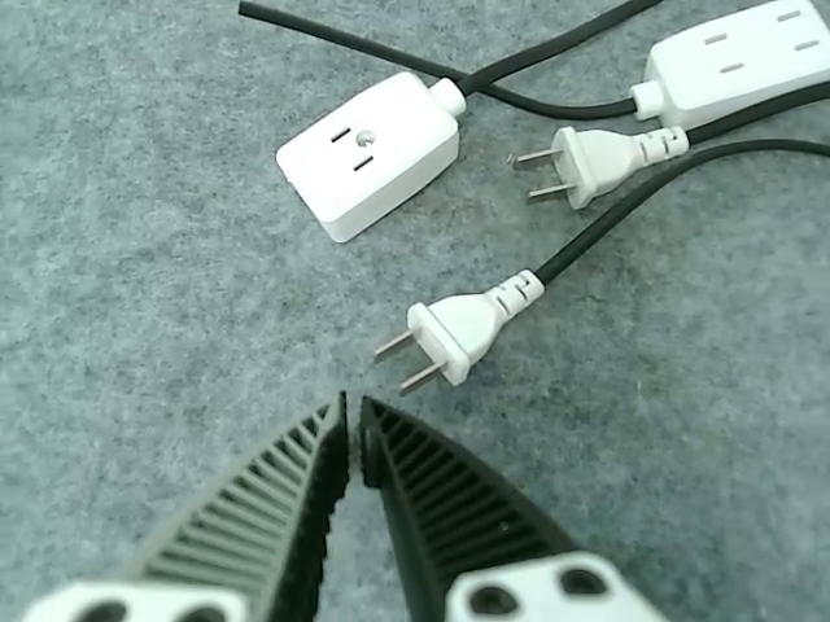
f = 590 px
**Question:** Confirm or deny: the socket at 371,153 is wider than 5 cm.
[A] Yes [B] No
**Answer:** B

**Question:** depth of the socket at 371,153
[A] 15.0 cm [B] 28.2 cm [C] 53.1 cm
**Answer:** A

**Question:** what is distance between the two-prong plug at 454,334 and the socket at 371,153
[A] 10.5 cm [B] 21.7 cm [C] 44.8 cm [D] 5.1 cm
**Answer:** D

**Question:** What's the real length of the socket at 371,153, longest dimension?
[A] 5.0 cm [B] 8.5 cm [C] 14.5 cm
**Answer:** A

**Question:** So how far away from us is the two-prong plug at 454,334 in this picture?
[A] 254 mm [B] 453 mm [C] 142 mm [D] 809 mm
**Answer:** C

